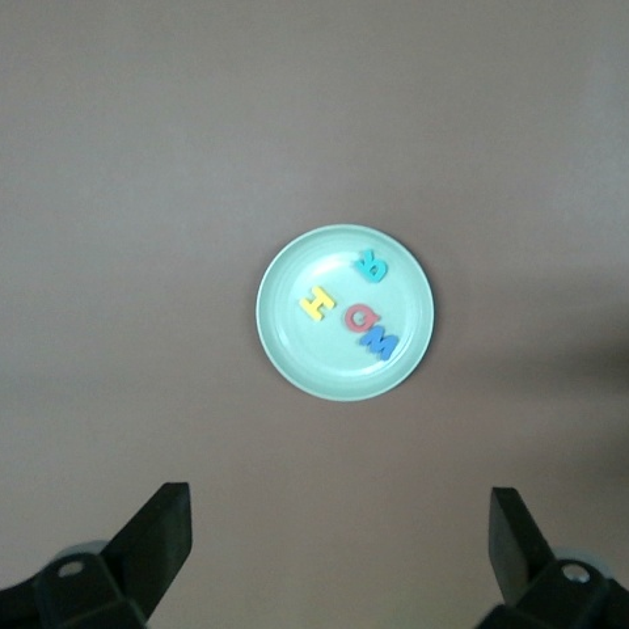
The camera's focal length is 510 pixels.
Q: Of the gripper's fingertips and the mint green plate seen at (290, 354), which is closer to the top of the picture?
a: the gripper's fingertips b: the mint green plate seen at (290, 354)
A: b
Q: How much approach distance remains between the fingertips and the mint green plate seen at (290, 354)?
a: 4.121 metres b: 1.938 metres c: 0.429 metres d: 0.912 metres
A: c
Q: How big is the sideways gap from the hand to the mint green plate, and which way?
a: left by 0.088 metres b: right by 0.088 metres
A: a
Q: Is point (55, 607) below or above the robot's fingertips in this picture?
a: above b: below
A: b
